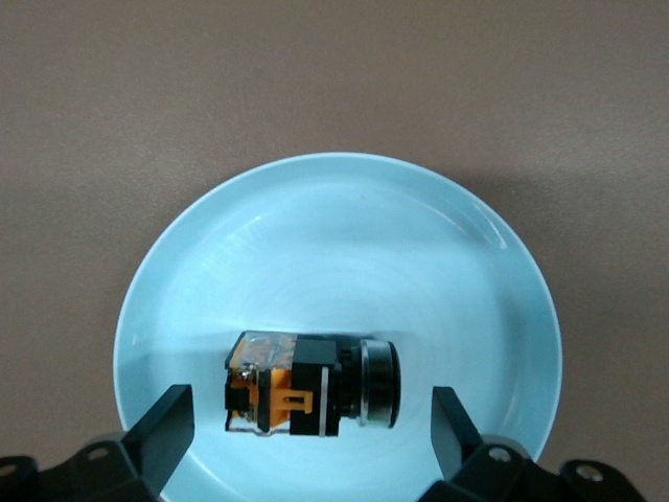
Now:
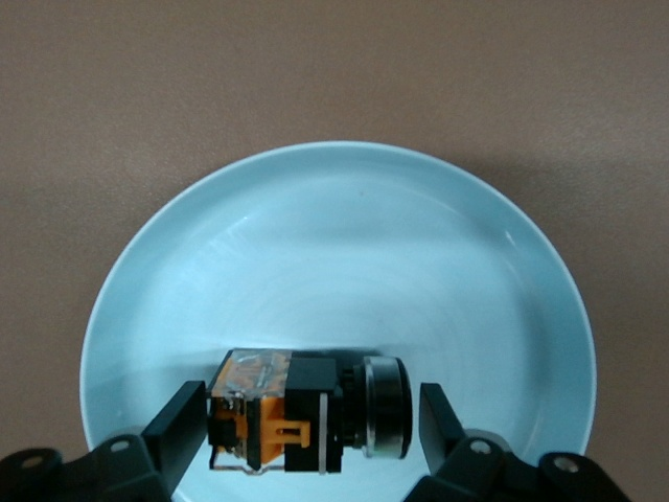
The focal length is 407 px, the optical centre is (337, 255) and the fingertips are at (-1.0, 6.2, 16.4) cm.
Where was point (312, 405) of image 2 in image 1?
[315, 378]
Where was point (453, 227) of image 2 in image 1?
[442, 230]
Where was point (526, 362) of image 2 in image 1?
[504, 351]
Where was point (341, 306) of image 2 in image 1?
[342, 296]
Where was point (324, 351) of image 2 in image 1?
[326, 335]
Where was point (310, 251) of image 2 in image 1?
[316, 247]
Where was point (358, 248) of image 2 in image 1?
[358, 246]
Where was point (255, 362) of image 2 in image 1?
[265, 342]
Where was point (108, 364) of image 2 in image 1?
[138, 340]
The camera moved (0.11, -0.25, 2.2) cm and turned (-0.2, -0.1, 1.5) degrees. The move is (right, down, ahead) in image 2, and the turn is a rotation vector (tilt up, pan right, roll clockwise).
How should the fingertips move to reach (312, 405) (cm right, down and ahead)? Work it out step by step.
Match in image 1: (315, 378)
Lens distortion: small
Corrected for the turn = (315, 378) rotated by (0.2, 0.1, -1.5) degrees = (319, 377)
Parallax in y = 377 - 405 = -28 px
Pixels from centre = 377 - 255 = 122 px
Depth = (focal length · move down - pixels from centre · move ahead) / parallax = (407 · (-0.25) - 122 · 2.2) / (-28) = (-101.75 - 268.4) / (-28) = -370.15 / (-28) = 13.2 cm
Right of the camera = (x - centre x) · depth / focal length = (312 - 337) · 13.2 / 407 = -0.8 cm
Down from the camera = (y - centre y) · depth / focal length = (405 - 255) · 13.2 / 407 = 4.9 cm
Offset = (right, down, depth) - fingertips = (-0.8, 4.9, 13.2) - (-1.0, 6.2, 16.4) = (0.2, -1.3, -3.2) cm
Between the fingers? maybe
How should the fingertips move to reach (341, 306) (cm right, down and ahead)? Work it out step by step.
Match in image 1: (342, 296)
Lens distortion: small
Corrected for the turn = (342, 296) rotated by (0.2, 0.1, -1.5) degrees = (344, 294)
Parallax in y = 294 - 306 = -12 px
Pixels from centre = 294 - 255 = 39 px
Depth = (focal length · move down - pixels from centre · move ahead) / parallax = (407 · (-0.25) - 39 · 2.2) / (-12) = (-101.75 - 85.8) / (-12) = -187.55 / (-12) = 15.6 cm
Right of the camera = (x - centre x) · depth / focal length = (341 - 337) · 15.6 / 407 = 0.2 cm
Down from the camera = (y - centre y) · depth / focal length = (306 - 255) · 15.6 / 407 = 2.0 cm
Offset = (right, down, depth) - fingertips = (0.2, 2.0, 15.6) - (-1.0, 6.2, 16.4) = (1.2, -4.2, -0.8) cm
Between the fingers? no
